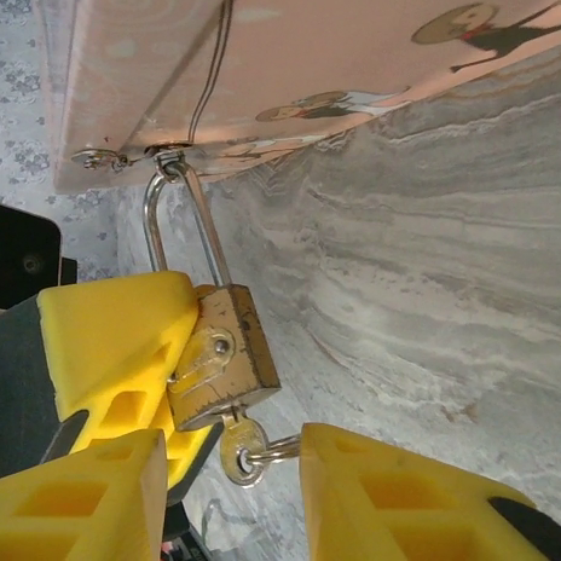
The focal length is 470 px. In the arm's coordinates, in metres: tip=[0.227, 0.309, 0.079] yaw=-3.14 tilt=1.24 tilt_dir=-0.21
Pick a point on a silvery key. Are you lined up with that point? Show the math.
Silvery key: at (242, 446)
Spot straight below the gripper: (478, 393)
Offset right in the picture ≈ -0.008 m
Offset up in the picture ≈ -0.005 m
Picture right, in the arm's axes = (cos(yaw), sin(yaw)) = (cos(-3.14), sin(-3.14)) = (-1.000, -0.002)
Picture up, in the arm's axes = (-sin(yaw), cos(yaw)) = (0.002, -1.000)
Move = offset right · picture right + offset up · picture up = -0.008 · (-1.000, -0.002) + (-0.005) · (0.002, -1.000) = (0.008, 0.005) m
Goal = tip + move = (0.227, 0.309) + (0.008, 0.005) = (0.235, 0.314) m
Length of the move = √(0.008² + 0.005²) = 0.009 m
Lined up (within 0.02 m)? 0.009 < 0.02, so yes
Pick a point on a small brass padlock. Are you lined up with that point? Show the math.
Small brass padlock: at (225, 356)
Spot straight below the gripper: (478, 393)
Offset right in the picture ≈ -0.015 m
Offset up in the picture ≈ 0.014 m
Picture right, in the arm's axes = (cos(yaw), sin(yaw)) = (cos(-3.14), sin(-3.14)) = (-1.000, -0.002)
Picture up, in the arm's axes = (-sin(yaw), cos(yaw)) = (0.002, -1.000)
Move = offset right · picture right + offset up · picture up = -0.015 · (-1.000, -0.002) + 0.014 · (0.002, -1.000) = (0.015, -0.014) m
Goal = tip + move = (0.227, 0.309) + (0.015, -0.014) = (0.242, 0.295) m
Length of the move = √(0.015² + (-0.014)²) = 0.021 m
Lined up (within 0.02 m)? 0.021 ≥ 0.02, so no
